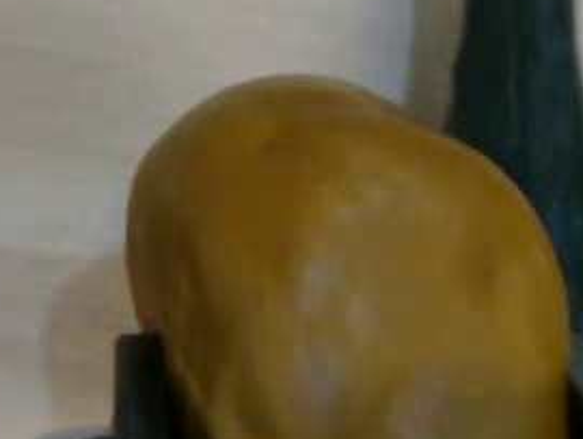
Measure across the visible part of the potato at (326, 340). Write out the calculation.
True span ~ 5.1 cm
Endpoints: (164, 346), (569, 332)
Apparent span = sqrt((569 - 164)**2 + (346 - 332)**2) = 405 px
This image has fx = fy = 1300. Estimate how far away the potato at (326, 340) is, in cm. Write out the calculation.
Distance from the camera = focal length * true span / apparent span = 1300 * 5.1 / 405 = 16.4 cm
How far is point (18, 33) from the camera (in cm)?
30.6
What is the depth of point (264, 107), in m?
0.185
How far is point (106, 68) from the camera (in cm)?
30.3
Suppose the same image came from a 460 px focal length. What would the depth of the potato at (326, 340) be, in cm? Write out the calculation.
Distance from the camera = focal length * true span / apparent span = 460 * 5.1 / 405 = 5.8 cm
